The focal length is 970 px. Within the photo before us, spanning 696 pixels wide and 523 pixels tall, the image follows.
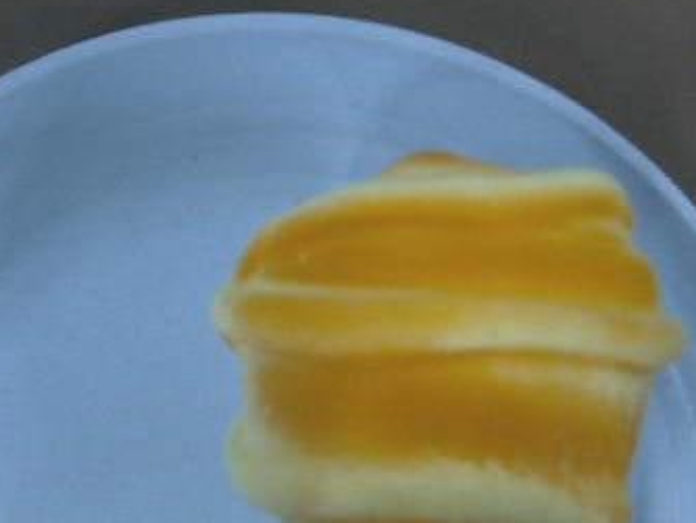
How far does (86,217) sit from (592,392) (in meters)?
0.11

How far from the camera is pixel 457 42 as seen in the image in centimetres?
19.5

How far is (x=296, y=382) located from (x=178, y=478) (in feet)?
0.26

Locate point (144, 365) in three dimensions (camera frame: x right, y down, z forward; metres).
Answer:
(-0.041, 0.021, 0.194)

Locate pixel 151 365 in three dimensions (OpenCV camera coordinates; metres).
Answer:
(-0.040, 0.021, 0.194)

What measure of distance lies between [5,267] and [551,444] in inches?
4.55

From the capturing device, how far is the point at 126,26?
194mm

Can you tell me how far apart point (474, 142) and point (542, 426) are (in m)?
0.08

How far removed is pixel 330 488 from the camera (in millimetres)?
124

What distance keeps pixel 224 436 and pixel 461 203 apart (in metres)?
0.09

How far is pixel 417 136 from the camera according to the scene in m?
0.19

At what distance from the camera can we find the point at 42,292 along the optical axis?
19.3 cm

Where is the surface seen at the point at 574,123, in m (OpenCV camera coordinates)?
(0.044, -0.027, 0.187)

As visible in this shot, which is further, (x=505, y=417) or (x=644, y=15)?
(x=644, y=15)

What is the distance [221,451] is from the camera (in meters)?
0.20

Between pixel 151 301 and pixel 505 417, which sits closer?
pixel 505 417

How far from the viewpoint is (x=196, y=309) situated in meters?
0.19

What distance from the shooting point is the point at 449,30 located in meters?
0.20

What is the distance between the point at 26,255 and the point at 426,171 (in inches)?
3.57

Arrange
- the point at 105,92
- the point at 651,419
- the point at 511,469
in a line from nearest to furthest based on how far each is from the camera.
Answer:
the point at 511,469 < the point at 105,92 < the point at 651,419

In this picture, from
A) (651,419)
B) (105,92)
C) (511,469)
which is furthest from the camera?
(651,419)

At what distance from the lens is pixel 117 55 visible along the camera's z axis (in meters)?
0.17
